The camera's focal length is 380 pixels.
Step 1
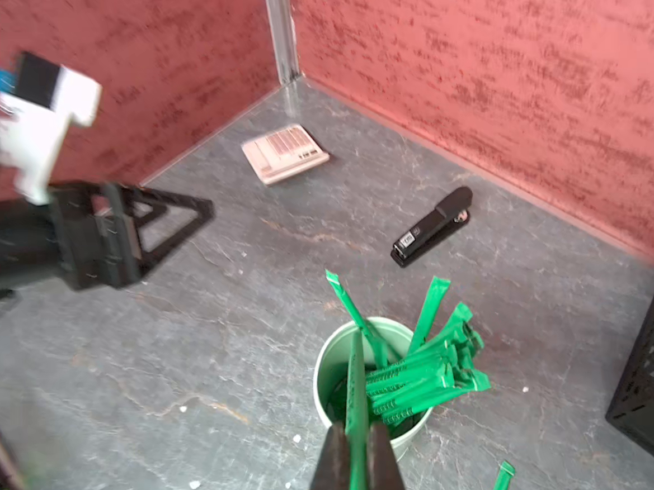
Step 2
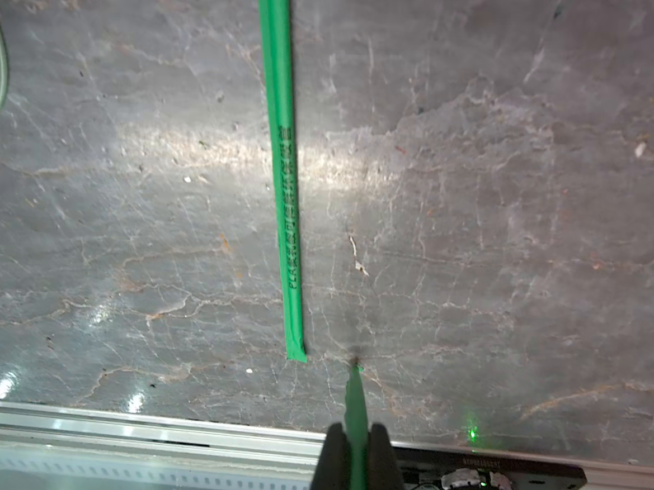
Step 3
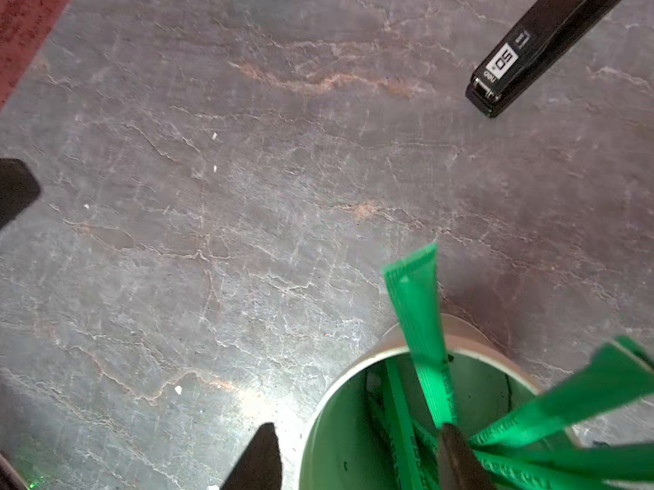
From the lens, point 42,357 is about 381 mm away.
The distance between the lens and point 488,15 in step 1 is 505 mm.
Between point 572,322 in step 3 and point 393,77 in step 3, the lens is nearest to point 572,322 in step 3.
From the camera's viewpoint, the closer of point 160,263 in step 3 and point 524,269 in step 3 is point 524,269 in step 3.
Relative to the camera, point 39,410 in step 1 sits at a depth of 492 mm.
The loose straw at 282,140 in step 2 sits 161 mm from the camera.
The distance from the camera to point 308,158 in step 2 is 171 mm.
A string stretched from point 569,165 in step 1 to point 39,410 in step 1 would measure 788 mm.
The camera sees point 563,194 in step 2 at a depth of 168 mm.
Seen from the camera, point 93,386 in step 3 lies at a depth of 362 mm.
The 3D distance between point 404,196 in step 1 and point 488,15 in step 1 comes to 276 mm.
